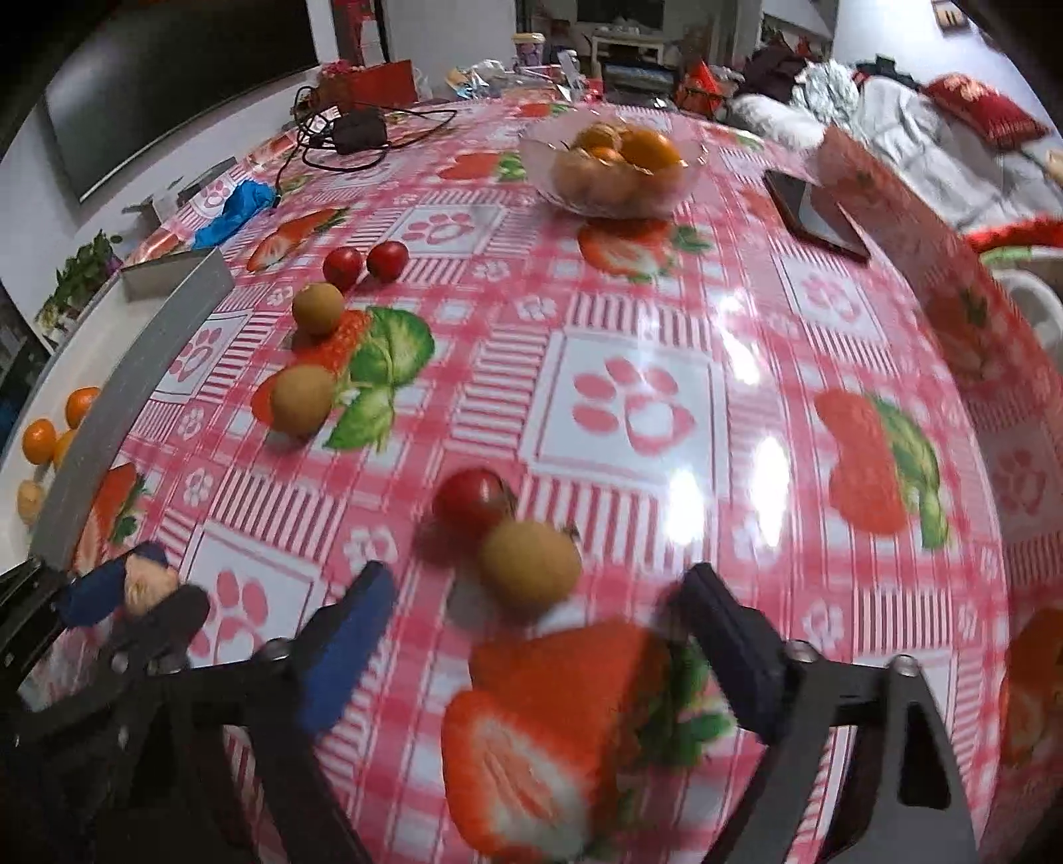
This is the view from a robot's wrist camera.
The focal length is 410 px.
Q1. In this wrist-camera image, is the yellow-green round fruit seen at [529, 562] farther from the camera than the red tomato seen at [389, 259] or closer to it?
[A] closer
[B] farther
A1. [A]

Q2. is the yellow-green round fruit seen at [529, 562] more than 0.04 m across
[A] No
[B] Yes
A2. [A]

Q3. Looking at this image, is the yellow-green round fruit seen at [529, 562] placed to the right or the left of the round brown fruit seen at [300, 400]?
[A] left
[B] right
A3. [B]

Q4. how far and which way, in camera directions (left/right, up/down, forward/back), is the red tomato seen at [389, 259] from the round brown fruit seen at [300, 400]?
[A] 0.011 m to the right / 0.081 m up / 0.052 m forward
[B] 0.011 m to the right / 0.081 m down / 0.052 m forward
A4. [A]

